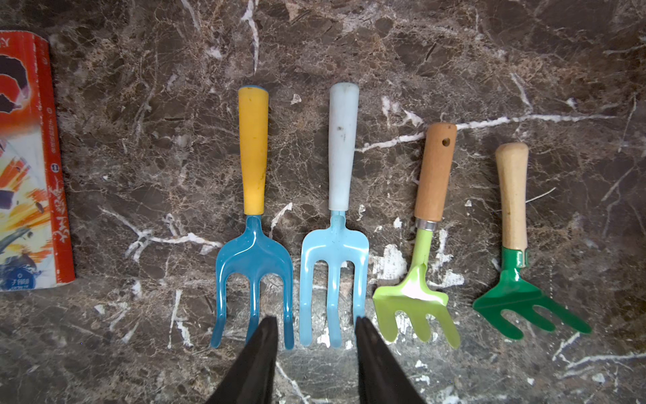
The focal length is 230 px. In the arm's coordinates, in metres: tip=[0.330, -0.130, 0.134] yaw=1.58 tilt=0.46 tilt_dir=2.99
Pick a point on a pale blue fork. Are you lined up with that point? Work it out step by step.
Pale blue fork: at (334, 244)
Where the gripper would land: (306, 259)
Offset right in the picture ≈ 0.026 m
Offset up in the picture ≈ 0.012 m
Picture right, in the arm's axes = (cos(yaw), sin(yaw)) = (cos(1.58), sin(1.58)) = (-0.009, 1.000)
Picture up, in the arm's axes = (-sin(yaw), cos(yaw)) = (-1.000, -0.009)
Move = offset right · picture right + offset up · picture up = 0.026 · (-0.009, 1.000) + 0.012 · (-1.000, -0.009) = (-0.012, 0.026) m
Target = tip + move = (0.330, -0.130) + (-0.012, 0.026) = (0.318, -0.104) m
Length of the move = √((-0.012)² + 0.026²) = 0.029 m
Lined up (within 0.02 m)? 0.029 ≥ 0.02, so no
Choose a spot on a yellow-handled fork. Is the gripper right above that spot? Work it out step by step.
Yellow-handled fork: at (253, 244)
Where the gripper would land: (306, 259)
Offset right in the picture ≈ -0.048 m
Offset up in the picture ≈ 0.013 m
Picture right, in the arm's axes = (cos(yaw), sin(yaw)) = (cos(1.58), sin(1.58)) = (-0.009, 1.000)
Picture up, in the arm's axes = (-sin(yaw), cos(yaw)) = (-1.000, -0.009)
Move = offset right · picture right + offset up · picture up = -0.048 · (-0.009, 1.000) + 0.013 · (-1.000, -0.009) = (-0.013, -0.048) m
Target = tip + move = (0.330, -0.130) + (-0.013, -0.048) = (0.317, -0.178) m
Length of the move = √((-0.013)² + (-0.048)²) = 0.050 m
Lined up (within 0.02 m)? 0.050 ≥ 0.02, so no
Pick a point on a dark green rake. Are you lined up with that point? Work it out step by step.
Dark green rake: at (513, 294)
Where the gripper would land: (306, 259)
Offset right in the picture ≈ 0.199 m
Offset up in the picture ≈ -0.036 m
Picture right, in the arm's axes = (cos(yaw), sin(yaw)) = (cos(1.58), sin(1.58)) = (-0.009, 1.000)
Picture up, in the arm's axes = (-sin(yaw), cos(yaw)) = (-1.000, -0.009)
Move = offset right · picture right + offset up · picture up = 0.199 · (-0.009, 1.000) + (-0.036) · (-1.000, -0.009) = (0.034, 0.199) m
Target = tip + move = (0.330, -0.130) + (0.034, 0.199) = (0.364, 0.069) m
Length of the move = √(0.034² + 0.199²) = 0.202 m
Lined up (within 0.02 m)? 0.202 ≥ 0.02, so no
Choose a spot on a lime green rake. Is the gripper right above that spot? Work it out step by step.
Lime green rake: at (420, 297)
Where the gripper would land: (306, 259)
Offset right in the picture ≈ 0.109 m
Offset up in the picture ≈ -0.039 m
Picture right, in the arm's axes = (cos(yaw), sin(yaw)) = (cos(1.58), sin(1.58)) = (-0.009, 1.000)
Picture up, in the arm's axes = (-sin(yaw), cos(yaw)) = (-1.000, -0.009)
Move = offset right · picture right + offset up · picture up = 0.109 · (-0.009, 1.000) + (-0.039) · (-1.000, -0.009) = (0.038, 0.109) m
Target = tip + move = (0.330, -0.130) + (0.038, 0.109) = (0.368, -0.021) m
Length of the move = √(0.038² + 0.109²) = 0.115 m
Lined up (within 0.02 m)? 0.115 ≥ 0.02, so no
